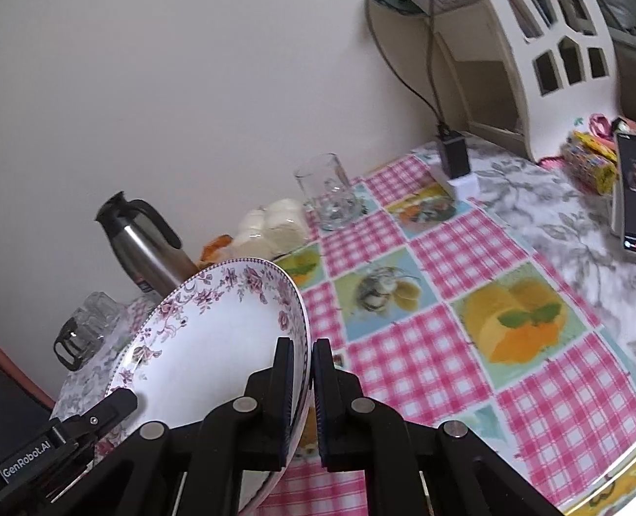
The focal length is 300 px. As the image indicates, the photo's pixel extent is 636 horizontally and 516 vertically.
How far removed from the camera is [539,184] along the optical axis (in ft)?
1.180

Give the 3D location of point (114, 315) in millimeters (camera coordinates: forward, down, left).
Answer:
(698, 159, 573)

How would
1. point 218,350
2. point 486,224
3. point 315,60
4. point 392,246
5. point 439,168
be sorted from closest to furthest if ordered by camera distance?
point 218,350 → point 486,224 → point 392,246 → point 439,168 → point 315,60

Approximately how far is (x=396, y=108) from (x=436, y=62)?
16.4cm

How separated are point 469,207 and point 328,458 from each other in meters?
0.423

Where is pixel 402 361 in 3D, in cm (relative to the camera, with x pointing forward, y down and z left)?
(28.1, 10.3, -8.6)

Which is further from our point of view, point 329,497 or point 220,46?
point 220,46

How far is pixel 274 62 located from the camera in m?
0.537

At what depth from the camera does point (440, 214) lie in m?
0.420

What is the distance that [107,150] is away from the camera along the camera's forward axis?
57.1 cm

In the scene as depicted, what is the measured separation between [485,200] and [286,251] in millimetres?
348

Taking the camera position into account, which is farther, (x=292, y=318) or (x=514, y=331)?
(x=514, y=331)

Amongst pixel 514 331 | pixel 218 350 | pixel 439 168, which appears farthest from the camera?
pixel 439 168

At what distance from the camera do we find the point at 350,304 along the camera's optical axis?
1.240ft

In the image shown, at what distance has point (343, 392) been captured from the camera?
0.274 ft

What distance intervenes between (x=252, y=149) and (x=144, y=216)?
27.5cm

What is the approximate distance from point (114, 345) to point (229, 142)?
1.892 ft

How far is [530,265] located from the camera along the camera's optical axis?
281 millimetres

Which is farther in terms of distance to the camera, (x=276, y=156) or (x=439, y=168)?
(x=276, y=156)

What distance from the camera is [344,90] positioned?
1.910 ft

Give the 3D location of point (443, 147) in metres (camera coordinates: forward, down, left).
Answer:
(0.396, -0.163, -0.186)

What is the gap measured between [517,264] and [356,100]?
1.600ft

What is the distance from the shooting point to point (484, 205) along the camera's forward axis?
390mm
